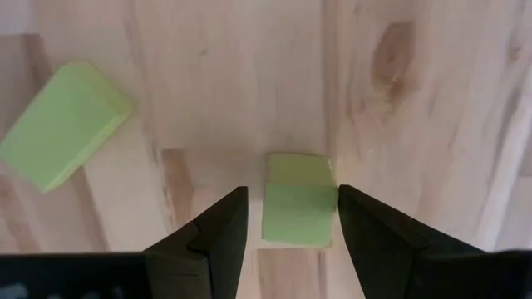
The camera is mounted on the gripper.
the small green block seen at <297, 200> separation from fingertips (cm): 0.3
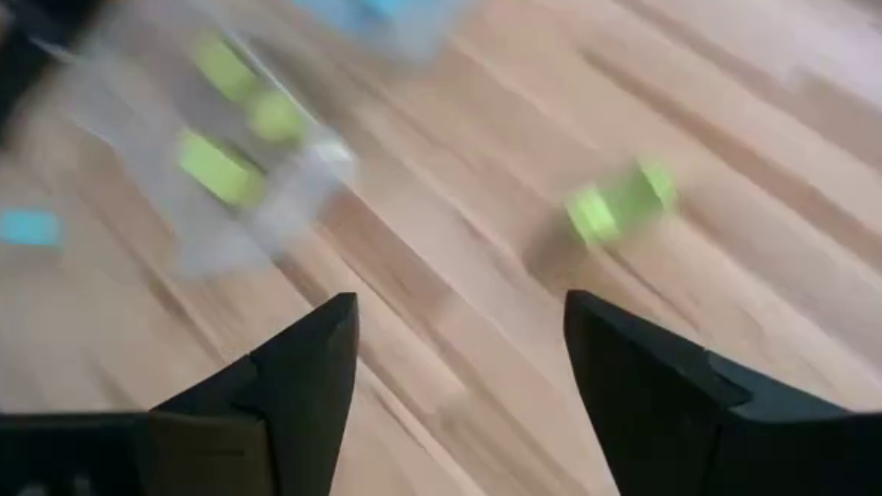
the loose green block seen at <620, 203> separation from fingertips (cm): 23.7
